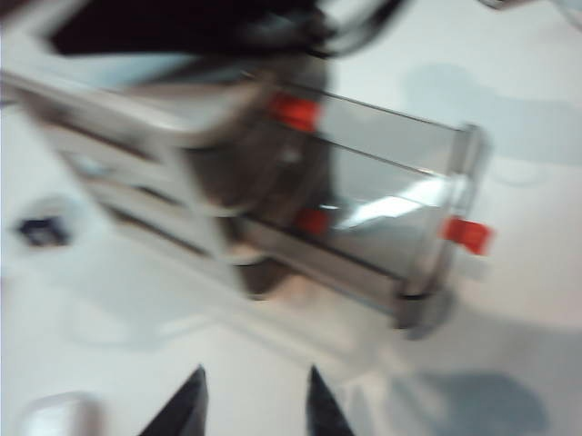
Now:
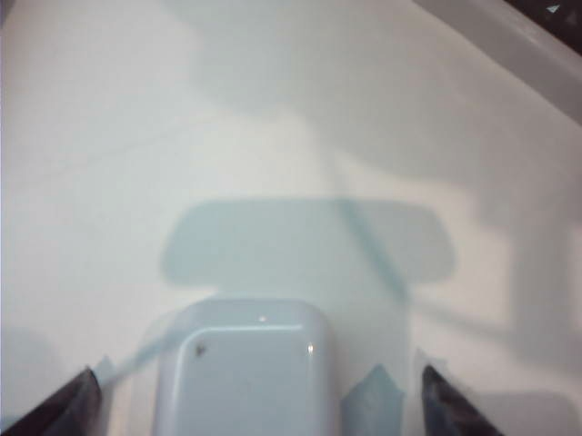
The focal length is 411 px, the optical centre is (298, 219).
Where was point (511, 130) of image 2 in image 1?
[198, 300]
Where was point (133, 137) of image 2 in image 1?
[29, 337]
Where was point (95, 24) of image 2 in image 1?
[23, 290]
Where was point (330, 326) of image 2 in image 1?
[96, 406]
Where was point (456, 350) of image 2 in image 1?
[151, 407]
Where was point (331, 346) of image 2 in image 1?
[95, 414]
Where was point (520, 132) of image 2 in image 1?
[202, 300]
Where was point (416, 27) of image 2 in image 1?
[162, 261]
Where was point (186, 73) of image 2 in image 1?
[56, 304]
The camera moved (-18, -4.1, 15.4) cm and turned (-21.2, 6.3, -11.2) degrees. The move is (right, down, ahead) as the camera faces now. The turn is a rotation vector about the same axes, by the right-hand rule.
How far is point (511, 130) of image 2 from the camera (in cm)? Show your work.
In image 1: (198, 300)
Lens distortion: small
Corrected for the turn = (198, 300) rotated by (21.2, -6.3, 11.2) degrees = (148, 120)
Disparity in x = 148 − 511 = -363 px
Pixels from centre = 148 − 298 = -150 px
Depth = (focal length × move right − pixels from centre × move ahead) / disparity = (411 × (-18) − (-150) × 15.4) / (-363) = (-7398 − (-2310)) / (-363) = -5088 / (-363) = 14.0 cm
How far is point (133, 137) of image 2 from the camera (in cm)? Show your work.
In image 1: (29, 337)
Lens distortion: small
Corrected for the turn = (29, 337) rotated by (21.2, -6.3, 11.2) degrees = (-41, 123)
Disparity in x = -41 − 133 = -174 px
Pixels from centre = -41 − 298 = -339 px
Depth = (focal length × move right − pixels from centre × move ahead) / disparity = (411 × (-18) − (-339) × 15.4) / (-174) = (-7398 − (-5220.6)) / (-174) = -2177.4 / (-174) = 12.5 cm
